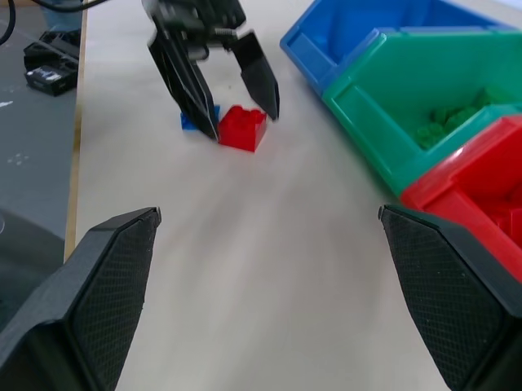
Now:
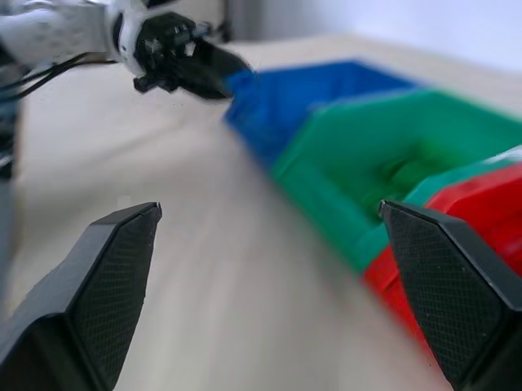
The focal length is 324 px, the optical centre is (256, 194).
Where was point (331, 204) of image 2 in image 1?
[380, 129]
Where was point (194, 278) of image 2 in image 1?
[234, 181]
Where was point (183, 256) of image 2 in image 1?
[226, 161]
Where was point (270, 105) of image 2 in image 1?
[331, 32]
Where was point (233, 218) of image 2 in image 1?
[278, 136]
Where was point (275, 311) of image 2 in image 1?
[306, 219]
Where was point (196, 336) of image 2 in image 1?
[231, 226]
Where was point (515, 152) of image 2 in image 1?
out of view
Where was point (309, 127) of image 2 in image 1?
[371, 51]
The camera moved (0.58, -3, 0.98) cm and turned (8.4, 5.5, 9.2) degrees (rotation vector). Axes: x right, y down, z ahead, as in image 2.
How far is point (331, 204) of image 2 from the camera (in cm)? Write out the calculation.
Match in image 1: (380, 129)
Lens distortion: small
Corrected for the turn = (380, 129) rotated by (-8.4, -5.5, -9.2) degrees = (336, 163)
Shift in y = 163 - 204 = -41 px
Pixels from centre = 163 - 194 = -31 px
Depth = (focal length × move down - pixels from centre × move ahead) / shift = (324 × (-3) - (-31) × 0.98) / (-41) = (-972 - (-30.38)) / (-41) = -941.62 / (-41) = 23.0 cm
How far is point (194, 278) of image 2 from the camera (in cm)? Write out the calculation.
Match in image 1: (234, 181)
Lens distortion: small
Corrected for the turn = (234, 181) rotated by (-8.4, -5.5, -9.2) degrees = (204, 235)
Shift in y = 235 - 278 = -43 px
Pixels from centre = 235 - 194 = 41 px
Depth = (focal length × move down - pixels from centre × move ahead) / shift = (324 × (-3) - 41 × 0.98) / (-43) = (-972 - 40.18) / (-43) = -1012.18 / (-43) = 23.5 cm
